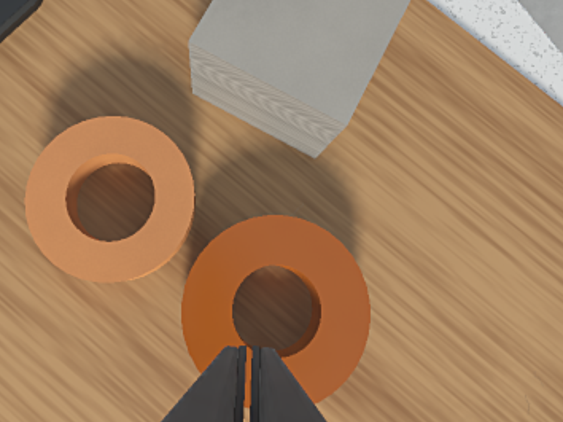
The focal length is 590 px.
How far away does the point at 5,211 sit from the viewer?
0.225 m

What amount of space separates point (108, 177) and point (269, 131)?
6.6 centimetres

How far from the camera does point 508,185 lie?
25.1cm

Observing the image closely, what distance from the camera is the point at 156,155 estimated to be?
21.5 cm

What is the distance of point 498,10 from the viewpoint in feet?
0.860

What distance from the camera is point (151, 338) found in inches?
8.95

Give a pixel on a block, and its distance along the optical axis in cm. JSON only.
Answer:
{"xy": [296, 31], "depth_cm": 18.7}

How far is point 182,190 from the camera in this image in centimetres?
21.5

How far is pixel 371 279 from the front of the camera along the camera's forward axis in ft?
0.788

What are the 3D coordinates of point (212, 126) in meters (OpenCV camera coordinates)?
(-0.028, -0.034, 0.238)

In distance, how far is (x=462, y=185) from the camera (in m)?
0.249

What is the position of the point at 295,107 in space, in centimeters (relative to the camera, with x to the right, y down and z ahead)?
(0.4, -3.4, 19.3)
